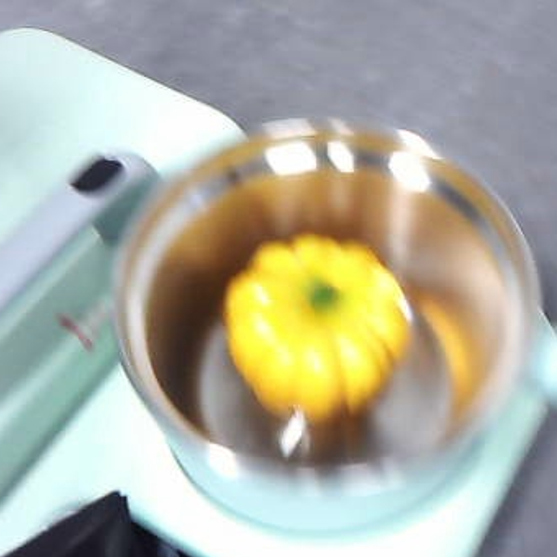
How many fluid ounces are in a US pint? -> There are 16 US fluid ounces in a US pint.
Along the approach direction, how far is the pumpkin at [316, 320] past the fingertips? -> 17.8 cm
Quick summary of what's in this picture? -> A blurry view down into a shiny metal-lined, pale mint cup with a yellow ribbed pumpkin-like object inside, set on a mint-coloured surface above a grey one.
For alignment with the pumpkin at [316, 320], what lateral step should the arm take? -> left by 1.5 cm
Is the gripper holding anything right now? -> No, it doesn't appear to be holding anything; only a dark piece shows at the bottom edge.
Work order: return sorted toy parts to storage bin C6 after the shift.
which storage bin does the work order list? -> Bin C6
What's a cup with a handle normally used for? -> It's normally used for holding and drinking beverages.
